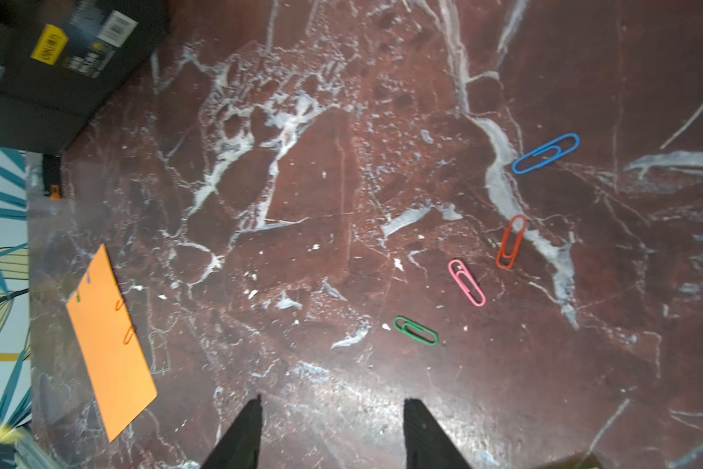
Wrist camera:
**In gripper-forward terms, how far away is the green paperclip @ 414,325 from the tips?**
8.3 cm

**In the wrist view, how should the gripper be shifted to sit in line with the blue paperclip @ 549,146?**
Right by 11.1 cm and up by 6.5 cm

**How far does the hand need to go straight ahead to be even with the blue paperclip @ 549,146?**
9.4 cm

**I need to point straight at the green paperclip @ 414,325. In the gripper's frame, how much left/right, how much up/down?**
Right by 5.2 cm and down by 3.5 cm

